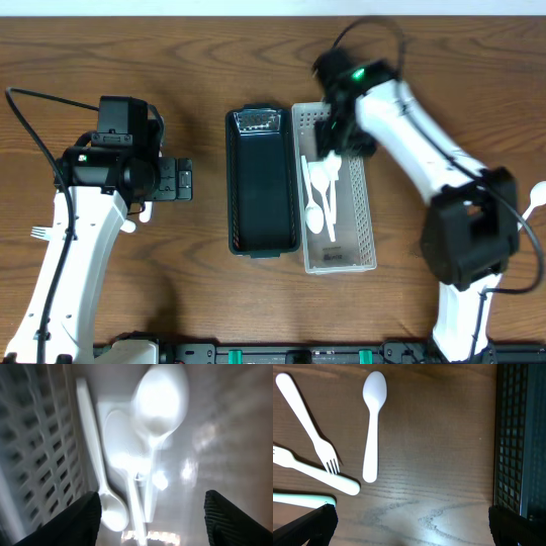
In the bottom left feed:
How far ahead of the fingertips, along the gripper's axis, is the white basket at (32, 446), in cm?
Close to 3.4 centimeters.

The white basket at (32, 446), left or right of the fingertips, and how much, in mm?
70 millimeters to the left, approximately.

